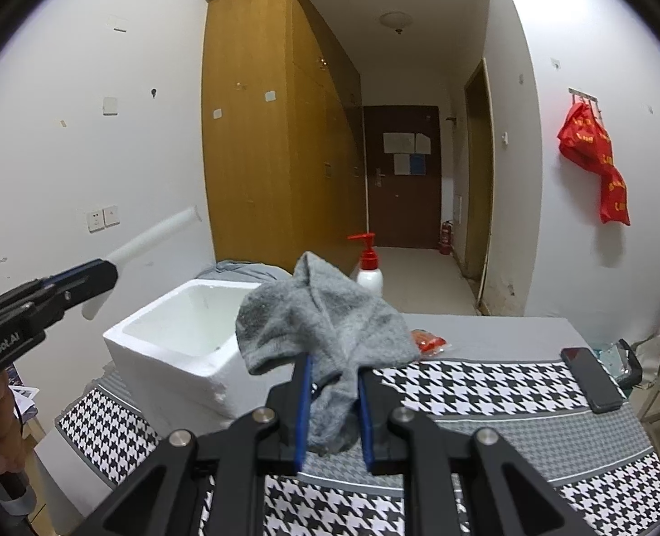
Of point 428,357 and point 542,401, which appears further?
point 428,357

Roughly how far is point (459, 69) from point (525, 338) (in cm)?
307.9

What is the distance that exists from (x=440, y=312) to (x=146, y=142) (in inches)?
89.78

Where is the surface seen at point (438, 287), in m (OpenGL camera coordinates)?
(1.039, -0.171, -2.519)

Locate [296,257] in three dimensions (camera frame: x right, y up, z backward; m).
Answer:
(-0.191, 0.060, -1.573)

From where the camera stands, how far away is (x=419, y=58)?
2555 mm

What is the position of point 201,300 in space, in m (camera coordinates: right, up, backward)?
(-0.181, -0.043, -0.361)

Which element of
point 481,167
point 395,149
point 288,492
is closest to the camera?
point 288,492

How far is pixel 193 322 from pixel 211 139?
1.496 m

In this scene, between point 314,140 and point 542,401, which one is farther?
point 314,140

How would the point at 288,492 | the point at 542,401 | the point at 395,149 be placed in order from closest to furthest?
the point at 288,492 → the point at 542,401 → the point at 395,149

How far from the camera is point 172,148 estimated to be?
1244 mm

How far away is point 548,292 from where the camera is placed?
3.611ft

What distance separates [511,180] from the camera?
137.7 cm

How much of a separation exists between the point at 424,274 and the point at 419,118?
215.6 centimetres

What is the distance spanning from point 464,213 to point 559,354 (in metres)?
2.650

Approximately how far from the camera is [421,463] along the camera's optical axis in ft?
0.175

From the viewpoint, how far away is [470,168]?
93.52 inches

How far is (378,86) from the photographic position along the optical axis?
3.237 m

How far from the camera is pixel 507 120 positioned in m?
1.298

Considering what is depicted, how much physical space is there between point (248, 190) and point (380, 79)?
3.004 metres

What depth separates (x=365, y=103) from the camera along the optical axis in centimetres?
337.1

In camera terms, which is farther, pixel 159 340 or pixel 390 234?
pixel 390 234
